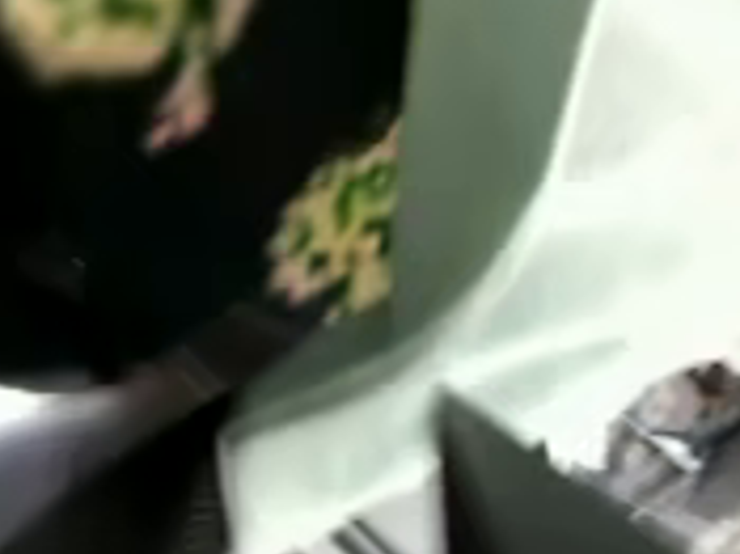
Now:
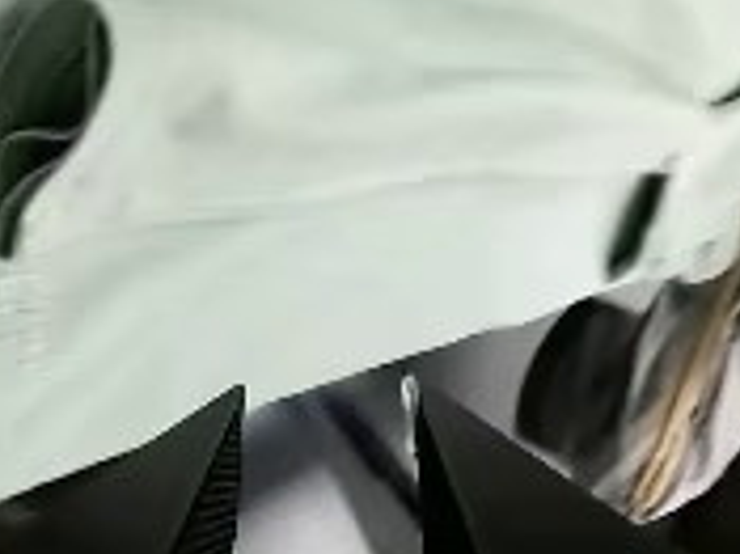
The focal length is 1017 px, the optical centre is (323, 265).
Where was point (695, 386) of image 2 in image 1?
out of view
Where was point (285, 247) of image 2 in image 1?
out of view
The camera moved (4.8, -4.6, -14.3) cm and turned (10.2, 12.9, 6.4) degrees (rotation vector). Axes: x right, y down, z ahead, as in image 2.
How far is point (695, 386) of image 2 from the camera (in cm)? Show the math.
In image 1: out of view, so can't triangulate
Depth by eye ~ 97.6 cm
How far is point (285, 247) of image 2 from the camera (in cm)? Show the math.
In image 1: out of view, so can't triangulate
Depth by eye ~ 33.0 cm
